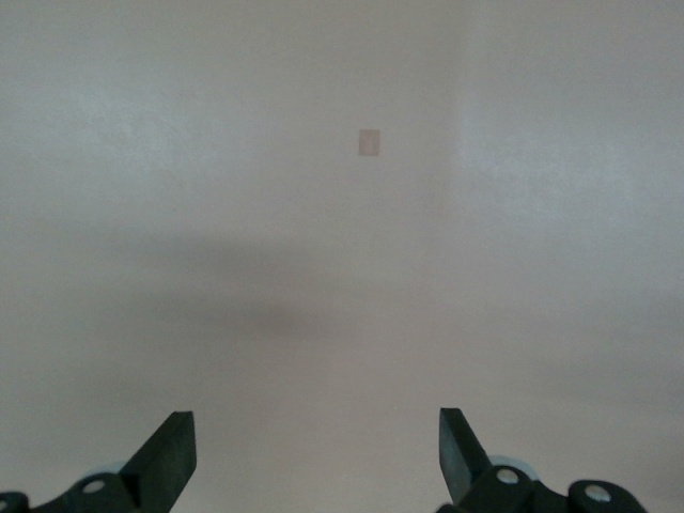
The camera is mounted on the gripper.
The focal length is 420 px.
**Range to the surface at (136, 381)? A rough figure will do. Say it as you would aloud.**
Fifty-four centimetres

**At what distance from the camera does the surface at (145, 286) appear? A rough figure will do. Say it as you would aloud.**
Fifty-two centimetres

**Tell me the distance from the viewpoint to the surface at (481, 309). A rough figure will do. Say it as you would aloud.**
Forty-nine centimetres

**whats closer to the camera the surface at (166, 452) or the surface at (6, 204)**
The surface at (166, 452)

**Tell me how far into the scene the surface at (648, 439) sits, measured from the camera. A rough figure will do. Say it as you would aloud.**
Forty-nine centimetres

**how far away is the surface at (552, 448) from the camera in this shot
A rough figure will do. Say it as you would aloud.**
Fifty centimetres

